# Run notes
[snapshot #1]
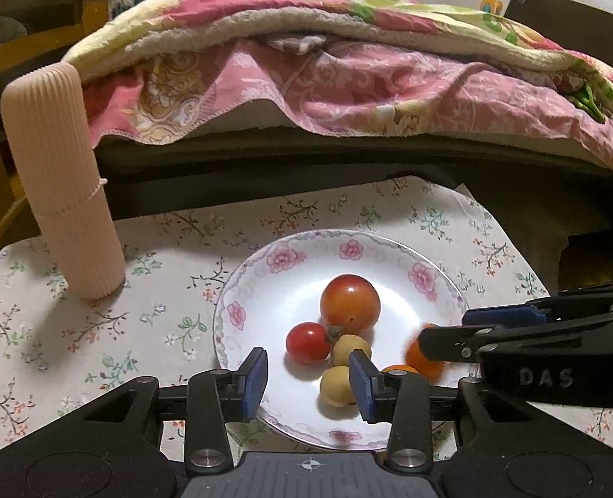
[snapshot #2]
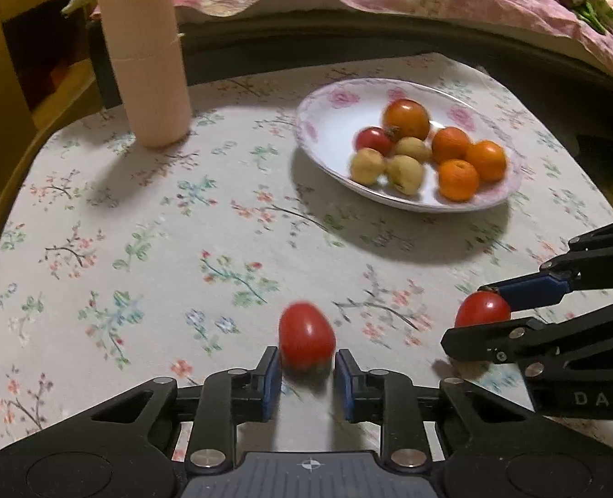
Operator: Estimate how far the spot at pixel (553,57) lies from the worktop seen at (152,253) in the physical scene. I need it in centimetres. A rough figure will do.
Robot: Approx. 68 cm
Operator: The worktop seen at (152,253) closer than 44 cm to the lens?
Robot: Yes
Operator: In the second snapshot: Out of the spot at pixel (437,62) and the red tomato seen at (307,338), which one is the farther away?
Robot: The spot at pixel (437,62)
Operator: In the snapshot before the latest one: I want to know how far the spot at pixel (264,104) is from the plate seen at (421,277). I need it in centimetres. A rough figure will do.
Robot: Approx. 20 cm
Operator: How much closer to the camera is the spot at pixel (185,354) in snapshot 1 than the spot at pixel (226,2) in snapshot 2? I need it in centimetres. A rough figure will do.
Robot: 5 cm
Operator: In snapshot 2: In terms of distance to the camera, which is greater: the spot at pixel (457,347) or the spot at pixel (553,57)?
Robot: The spot at pixel (553,57)
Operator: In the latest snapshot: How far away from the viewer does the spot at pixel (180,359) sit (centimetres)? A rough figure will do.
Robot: Approx. 17 cm
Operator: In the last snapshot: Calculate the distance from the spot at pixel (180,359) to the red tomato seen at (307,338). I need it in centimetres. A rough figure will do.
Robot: Approx. 7 cm
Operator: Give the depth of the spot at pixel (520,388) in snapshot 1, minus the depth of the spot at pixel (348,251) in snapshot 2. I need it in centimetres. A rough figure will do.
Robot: -12 cm
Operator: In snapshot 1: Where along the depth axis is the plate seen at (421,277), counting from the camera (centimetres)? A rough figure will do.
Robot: Approx. 27 cm
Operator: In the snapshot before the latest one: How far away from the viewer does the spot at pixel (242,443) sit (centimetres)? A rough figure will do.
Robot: Approx. 19 cm
